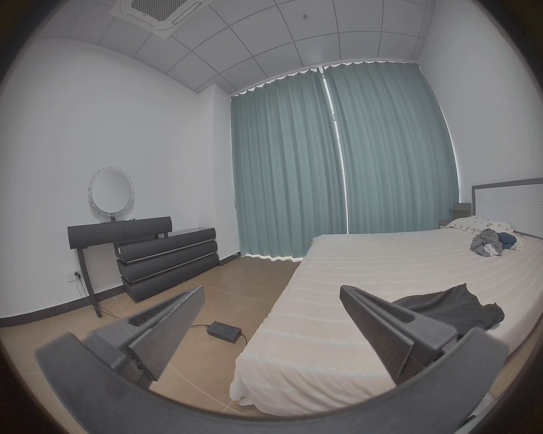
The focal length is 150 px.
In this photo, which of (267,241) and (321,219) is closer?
(321,219)

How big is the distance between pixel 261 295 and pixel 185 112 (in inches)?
106.84

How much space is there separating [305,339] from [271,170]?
204.1 cm

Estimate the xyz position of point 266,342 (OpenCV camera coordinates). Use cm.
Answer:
(-1.1, 30.8, 29.6)

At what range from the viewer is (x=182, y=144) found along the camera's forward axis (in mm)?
1841

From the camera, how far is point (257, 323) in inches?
33.45

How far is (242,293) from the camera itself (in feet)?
4.131

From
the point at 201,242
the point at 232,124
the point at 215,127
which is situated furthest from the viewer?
the point at 232,124

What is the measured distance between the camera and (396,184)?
4.684 feet

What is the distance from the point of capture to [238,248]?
7.834ft

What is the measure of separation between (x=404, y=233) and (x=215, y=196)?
2302 millimetres

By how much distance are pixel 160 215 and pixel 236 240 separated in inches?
47.43

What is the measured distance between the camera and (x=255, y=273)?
170.5 cm

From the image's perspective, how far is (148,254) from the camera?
115.6 cm

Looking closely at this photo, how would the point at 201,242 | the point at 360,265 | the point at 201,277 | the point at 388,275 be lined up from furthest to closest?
the point at 201,242 → the point at 201,277 → the point at 360,265 → the point at 388,275

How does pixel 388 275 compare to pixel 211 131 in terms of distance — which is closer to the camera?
pixel 388 275

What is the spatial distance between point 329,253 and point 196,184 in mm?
2049

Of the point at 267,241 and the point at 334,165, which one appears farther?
the point at 267,241

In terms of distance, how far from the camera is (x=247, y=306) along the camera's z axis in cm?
105.4

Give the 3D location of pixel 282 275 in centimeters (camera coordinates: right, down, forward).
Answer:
(12.1, 66.3, 161.1)

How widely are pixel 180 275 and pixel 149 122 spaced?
76.52 inches

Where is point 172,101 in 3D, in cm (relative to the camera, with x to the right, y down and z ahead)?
(-146.2, -171.0, 157.3)

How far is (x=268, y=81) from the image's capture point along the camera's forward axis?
1947 millimetres
